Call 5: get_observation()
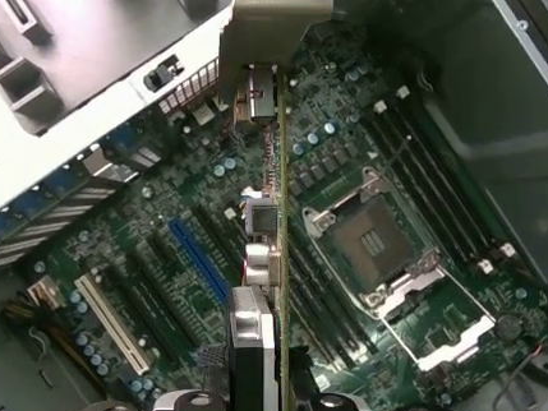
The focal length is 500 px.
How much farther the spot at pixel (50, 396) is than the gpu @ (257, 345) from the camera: 181 mm.
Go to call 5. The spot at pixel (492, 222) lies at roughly 403 mm from the camera.
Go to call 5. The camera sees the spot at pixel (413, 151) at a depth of 396 mm.
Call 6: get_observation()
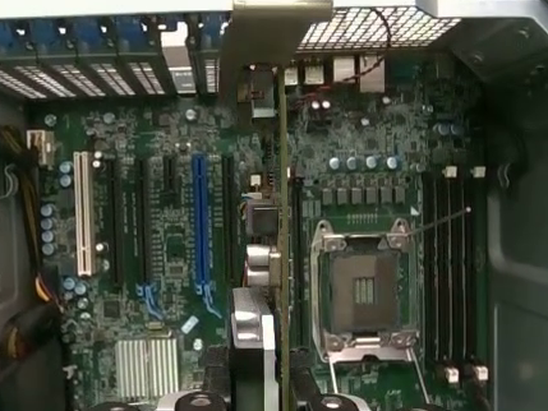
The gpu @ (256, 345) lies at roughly 129 mm from the camera.
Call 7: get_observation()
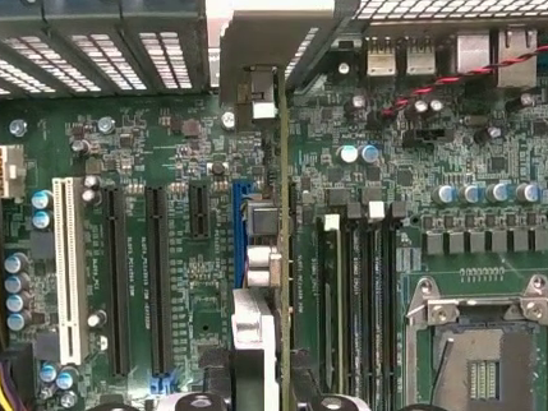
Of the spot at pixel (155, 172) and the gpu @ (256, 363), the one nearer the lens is the gpu @ (256, 363).
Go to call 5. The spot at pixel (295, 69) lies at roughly 389 mm from the camera.
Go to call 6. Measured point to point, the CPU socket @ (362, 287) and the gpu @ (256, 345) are 250 mm apart.
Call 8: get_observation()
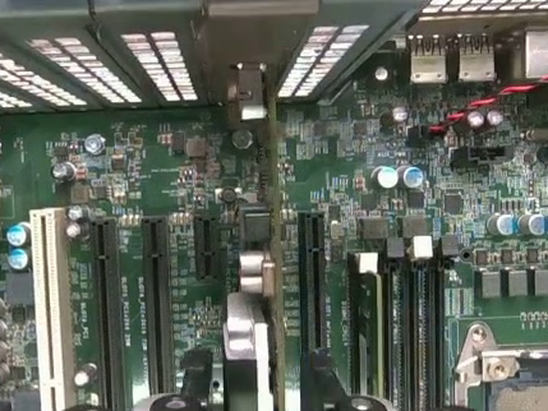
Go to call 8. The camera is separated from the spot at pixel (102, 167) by 195 mm.
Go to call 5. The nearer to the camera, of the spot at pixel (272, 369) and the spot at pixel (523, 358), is the spot at pixel (272, 369).
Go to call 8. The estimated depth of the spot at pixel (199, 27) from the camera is 101 mm.
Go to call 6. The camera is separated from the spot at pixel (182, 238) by 356 mm.
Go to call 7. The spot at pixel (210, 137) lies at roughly 238 mm from the camera.
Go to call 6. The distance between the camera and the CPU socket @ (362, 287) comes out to 369 mm.
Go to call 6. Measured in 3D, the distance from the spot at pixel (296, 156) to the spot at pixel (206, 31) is 140 mm.
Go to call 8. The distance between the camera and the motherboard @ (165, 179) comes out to 197 mm.
